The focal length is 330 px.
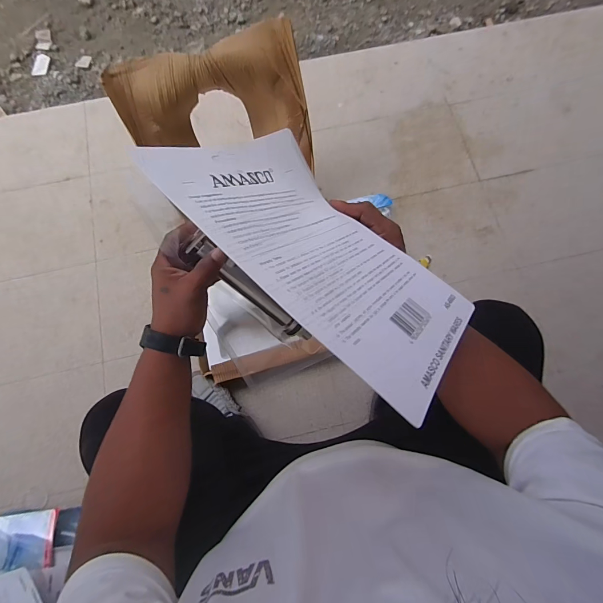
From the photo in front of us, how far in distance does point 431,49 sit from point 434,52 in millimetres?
16

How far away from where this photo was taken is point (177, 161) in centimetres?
30.2

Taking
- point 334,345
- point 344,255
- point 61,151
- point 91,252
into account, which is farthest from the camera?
point 61,151

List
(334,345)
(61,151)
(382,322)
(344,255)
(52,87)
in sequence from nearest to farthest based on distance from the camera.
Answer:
(334,345), (382,322), (344,255), (61,151), (52,87)

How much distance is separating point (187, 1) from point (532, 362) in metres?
1.968

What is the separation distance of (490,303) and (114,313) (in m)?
0.941

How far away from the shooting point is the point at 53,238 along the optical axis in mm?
1021

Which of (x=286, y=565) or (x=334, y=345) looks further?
(x=286, y=565)

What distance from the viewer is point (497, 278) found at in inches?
37.64

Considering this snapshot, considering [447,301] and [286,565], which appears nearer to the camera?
[286,565]

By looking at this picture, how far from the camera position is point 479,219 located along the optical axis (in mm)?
1022

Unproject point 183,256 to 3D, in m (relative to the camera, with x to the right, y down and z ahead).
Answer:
(-0.144, -0.055, 0.397)

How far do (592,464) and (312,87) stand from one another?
132.0cm

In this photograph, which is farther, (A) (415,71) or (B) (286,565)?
(A) (415,71)

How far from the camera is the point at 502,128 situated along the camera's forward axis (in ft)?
3.743

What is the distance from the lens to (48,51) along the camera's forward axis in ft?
4.708

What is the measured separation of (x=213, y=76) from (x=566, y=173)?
1076mm

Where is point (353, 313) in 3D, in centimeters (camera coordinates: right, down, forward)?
(4.1, 1.0, 25.7)

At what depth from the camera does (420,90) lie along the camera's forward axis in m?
1.152

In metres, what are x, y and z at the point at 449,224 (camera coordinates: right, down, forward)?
(0.461, -0.242, 1.017)

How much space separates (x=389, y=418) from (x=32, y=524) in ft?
3.081

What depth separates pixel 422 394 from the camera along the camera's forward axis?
22.4 cm

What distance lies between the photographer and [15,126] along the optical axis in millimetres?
1117
